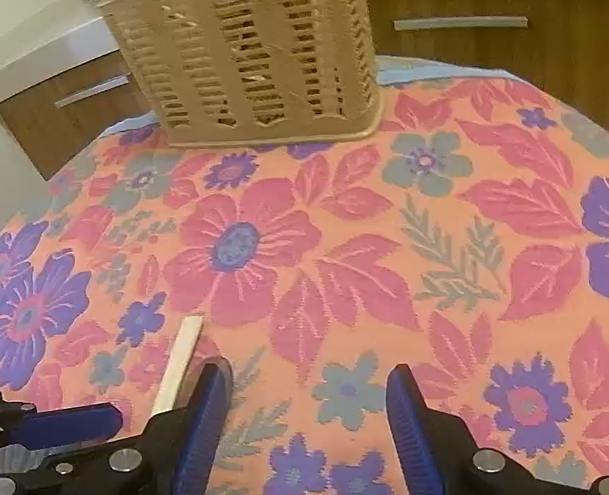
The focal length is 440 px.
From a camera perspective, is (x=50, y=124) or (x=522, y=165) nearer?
(x=522, y=165)

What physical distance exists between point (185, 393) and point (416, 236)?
14.8 centimetres

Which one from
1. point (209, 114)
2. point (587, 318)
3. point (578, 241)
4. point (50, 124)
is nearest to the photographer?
point (587, 318)

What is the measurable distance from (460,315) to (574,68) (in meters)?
0.393

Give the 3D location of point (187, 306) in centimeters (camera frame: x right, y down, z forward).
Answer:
(-6.7, 3.4, 24.1)

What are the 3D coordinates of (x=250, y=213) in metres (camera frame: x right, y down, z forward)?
(-0.035, -0.022, 0.279)

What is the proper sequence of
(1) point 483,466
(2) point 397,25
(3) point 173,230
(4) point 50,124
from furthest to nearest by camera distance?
(4) point 50,124 → (2) point 397,25 → (3) point 173,230 → (1) point 483,466

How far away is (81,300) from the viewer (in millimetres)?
267

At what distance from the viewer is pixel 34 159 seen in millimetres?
647

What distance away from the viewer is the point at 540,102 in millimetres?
290

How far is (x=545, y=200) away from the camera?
0.751 ft

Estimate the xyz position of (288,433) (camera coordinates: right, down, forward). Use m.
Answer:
(-0.007, 0.082, 0.180)

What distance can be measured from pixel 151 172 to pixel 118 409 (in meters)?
0.209

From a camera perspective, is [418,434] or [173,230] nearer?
[418,434]

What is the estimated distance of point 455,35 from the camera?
0.404 meters

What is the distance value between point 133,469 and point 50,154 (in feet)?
2.362

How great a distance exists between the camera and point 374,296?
0.711 feet

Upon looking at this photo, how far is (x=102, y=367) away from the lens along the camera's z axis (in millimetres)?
227

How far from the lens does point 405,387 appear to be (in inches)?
4.24

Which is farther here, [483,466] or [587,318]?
[587,318]

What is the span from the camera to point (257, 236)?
0.868ft

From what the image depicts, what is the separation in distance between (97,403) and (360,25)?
0.921ft

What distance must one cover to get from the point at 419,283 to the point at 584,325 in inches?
3.47
